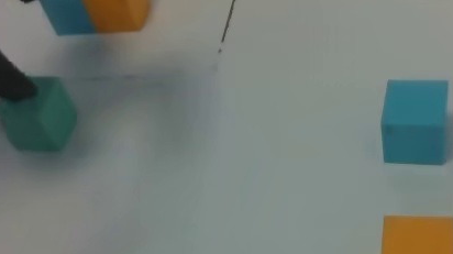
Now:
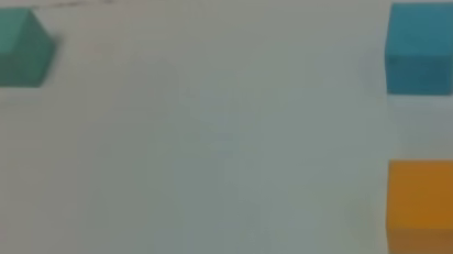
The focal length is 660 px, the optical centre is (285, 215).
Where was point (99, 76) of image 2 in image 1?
[118, 141]
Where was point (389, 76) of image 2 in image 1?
[386, 145]
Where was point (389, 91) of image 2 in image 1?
[386, 160]
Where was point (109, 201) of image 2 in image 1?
[120, 253]
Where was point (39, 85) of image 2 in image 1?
[62, 149]
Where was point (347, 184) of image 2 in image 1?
[345, 241]
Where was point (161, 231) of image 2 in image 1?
out of view
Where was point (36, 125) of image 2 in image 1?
[57, 184]
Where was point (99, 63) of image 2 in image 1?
[119, 130]
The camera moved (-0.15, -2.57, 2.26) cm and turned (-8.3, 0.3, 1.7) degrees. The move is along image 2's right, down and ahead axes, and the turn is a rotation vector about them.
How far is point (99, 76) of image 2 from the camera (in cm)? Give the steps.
In image 1: (118, 141)
Lens distortion: small
With the camera's turn undone = (118, 141) rotated by (8.3, -0.3, -1.7) degrees = (106, 47)
Parallax in y = 47 - 76 = -29 px
Pixels from centre = 47 - 215 = -168 px
Depth = (focal length × move down - pixels from centre × move ahead) / parallax = (660 × (-2.57) - (-168) × 2.26) / (-29) = (-1696.2 - (-379.68)) / (-29) = -1316.52 / (-29) = 45.4 cm
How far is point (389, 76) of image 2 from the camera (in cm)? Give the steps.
In image 1: (386, 145)
Lens distortion: small
With the camera's turn undone = (386, 145) rotated by (8.3, -0.3, -1.7) degrees = (381, 43)
Parallax in y = 43 - 76 = -33 px
Pixels from centre = 43 - 215 = -172 px
Depth = (focal length × move down - pixels from centre × move ahead) / parallax = (660 × (-2.57) - (-172) × 2.26) / (-33) = (-1696.2 - (-388.72)) / (-33) = -1307.48 / (-33) = 39.6 cm
